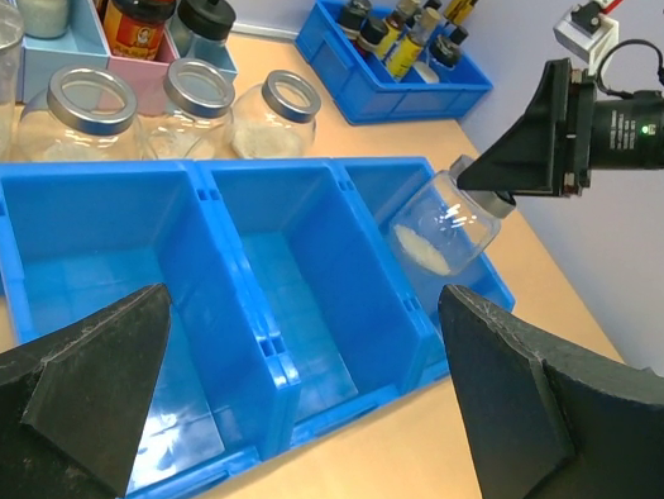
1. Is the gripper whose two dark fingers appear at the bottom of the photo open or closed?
The gripper is open, with its two fingers spread well apart.
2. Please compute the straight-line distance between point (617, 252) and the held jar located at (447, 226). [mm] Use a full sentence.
Between point (617, 252) and the held jar located at (447, 226), the distance is 517 mm.
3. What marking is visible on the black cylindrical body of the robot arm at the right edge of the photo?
Small, light-coloured printed markings are visible on the black cylindrical body.
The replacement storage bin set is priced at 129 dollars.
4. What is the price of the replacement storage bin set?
The replacement storage bin set is priced at 129 dollars.
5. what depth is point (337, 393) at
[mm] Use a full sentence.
The camera sees point (337, 393) at a depth of 488 mm.
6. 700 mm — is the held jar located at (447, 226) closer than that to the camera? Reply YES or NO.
YES
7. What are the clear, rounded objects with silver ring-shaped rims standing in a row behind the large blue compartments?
They are glass jars.
